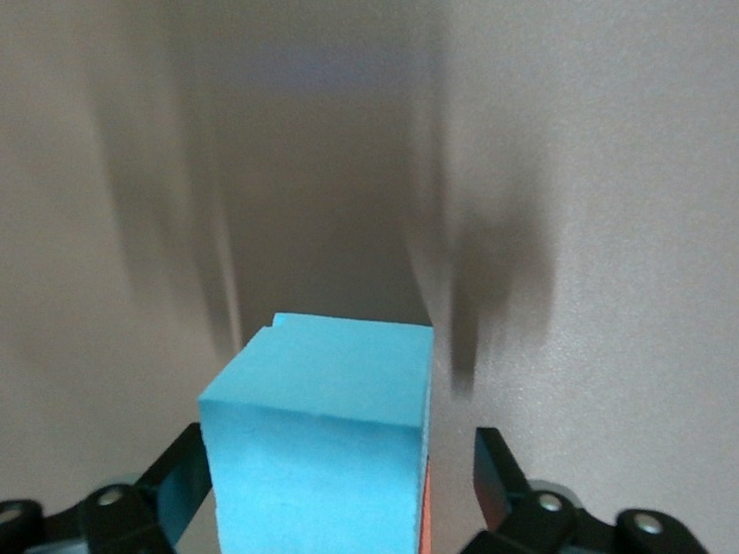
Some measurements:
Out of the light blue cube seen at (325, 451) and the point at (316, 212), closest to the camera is the light blue cube seen at (325, 451).
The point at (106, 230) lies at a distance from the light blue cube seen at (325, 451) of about 12.7 cm.
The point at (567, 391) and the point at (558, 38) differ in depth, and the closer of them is the point at (558, 38).
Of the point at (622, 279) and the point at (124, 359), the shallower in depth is the point at (622, 279).
